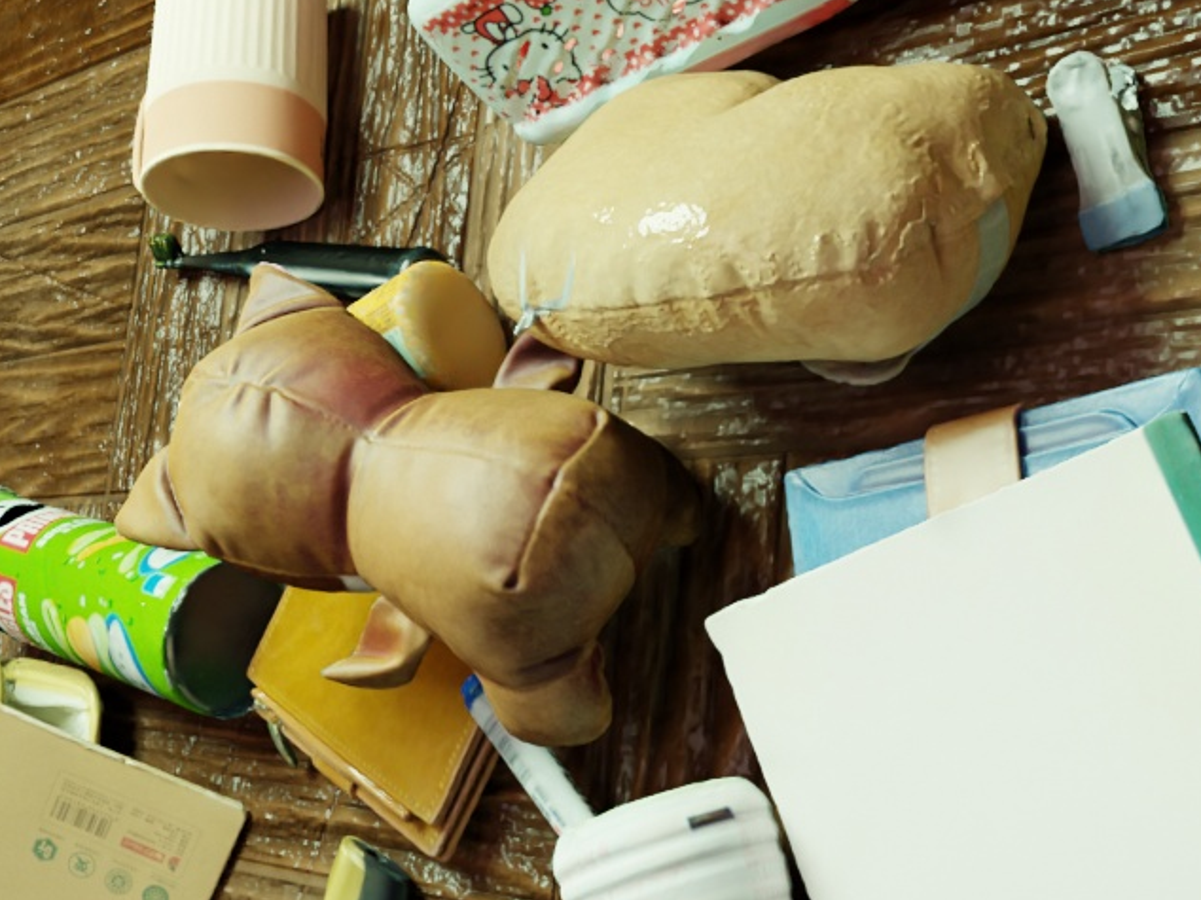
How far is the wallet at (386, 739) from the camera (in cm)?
67.5
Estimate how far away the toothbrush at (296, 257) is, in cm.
78.5
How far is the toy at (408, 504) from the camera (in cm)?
60.3
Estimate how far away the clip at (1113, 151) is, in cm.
49.7
